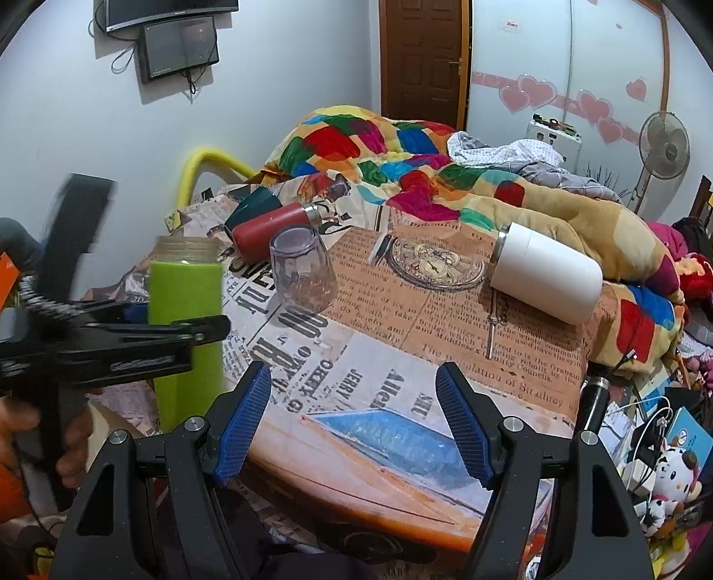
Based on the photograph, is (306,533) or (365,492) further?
(306,533)

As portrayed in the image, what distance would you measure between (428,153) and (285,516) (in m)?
0.990

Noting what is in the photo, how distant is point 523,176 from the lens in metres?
0.649

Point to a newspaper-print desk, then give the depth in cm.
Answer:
(359, 386), 25.7 cm

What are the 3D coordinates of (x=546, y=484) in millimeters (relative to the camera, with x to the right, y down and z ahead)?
(171, 172, 166)

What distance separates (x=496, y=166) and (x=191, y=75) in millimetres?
1370

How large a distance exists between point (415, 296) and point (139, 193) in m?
1.294

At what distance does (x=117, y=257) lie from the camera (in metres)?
0.949

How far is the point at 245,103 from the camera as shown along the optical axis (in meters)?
1.267

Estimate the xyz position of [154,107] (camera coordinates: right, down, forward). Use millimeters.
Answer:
(-886, -817, 821)

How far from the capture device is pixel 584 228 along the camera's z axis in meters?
0.481

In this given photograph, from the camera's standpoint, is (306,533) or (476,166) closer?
(306,533)

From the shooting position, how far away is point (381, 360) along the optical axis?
27.5cm

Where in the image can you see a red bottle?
[272, 228]

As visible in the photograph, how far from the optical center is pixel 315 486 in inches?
7.69

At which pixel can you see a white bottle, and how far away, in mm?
[548, 277], 252 mm

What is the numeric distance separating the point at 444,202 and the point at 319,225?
0.387m

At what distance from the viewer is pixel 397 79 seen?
219.4 centimetres

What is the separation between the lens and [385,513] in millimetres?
175

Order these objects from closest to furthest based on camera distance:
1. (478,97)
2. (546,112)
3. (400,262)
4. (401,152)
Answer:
(400,262) → (401,152) → (546,112) → (478,97)
